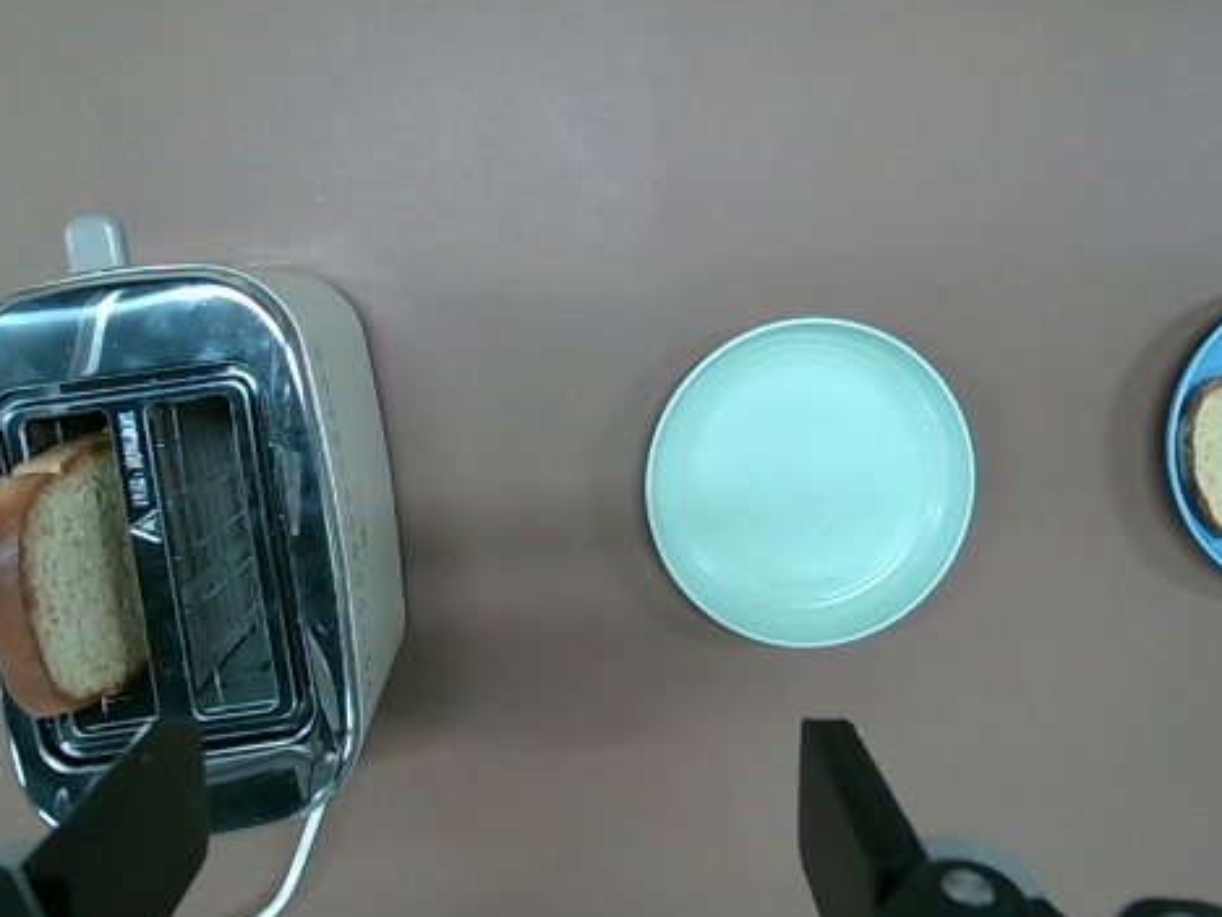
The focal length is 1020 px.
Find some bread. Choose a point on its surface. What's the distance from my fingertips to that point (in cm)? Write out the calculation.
Where the fingertips would meet: at (506, 741), depth ~ 16.4 cm
Bread: at (58, 596), depth ~ 39.9 cm
Ahead = object depth - fingertip depth = 39.9 - 16.4 = 23.5 cm
Right of the fingertips ~ -19.3 cm
Down from the fingertips ~ 3.2 cm
Total distance = sqrt(ahead**2 + right**2 + down**2) = sqrt(23.5**2 + (-19.3)**2 + 3.2**2) = 30.6 cm
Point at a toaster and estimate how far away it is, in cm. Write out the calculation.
Location: (228, 380)
Edges: (151, 267), (217, 828)
Apparent size = sqrt((217 - 151)**2 + (828 - 267)**2) = 565 px
Real size ~ 24.3 cm
Depth = focal length * real size / apparent size = 1020 * 24.3 / 565 = 43.9 cm
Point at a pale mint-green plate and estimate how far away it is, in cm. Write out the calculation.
Location: (808, 489)
Edges: (646, 483), (972, 483)
Apparent size = 972 - 646 = 326 px
Real size ~ 19.8 cm
Depth = focal length * real size / apparent size = 1020 * 19.8 / 326 = 62.0 cm
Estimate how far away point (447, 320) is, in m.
0.608
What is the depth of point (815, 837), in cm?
14.0
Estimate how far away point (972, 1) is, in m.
0.608
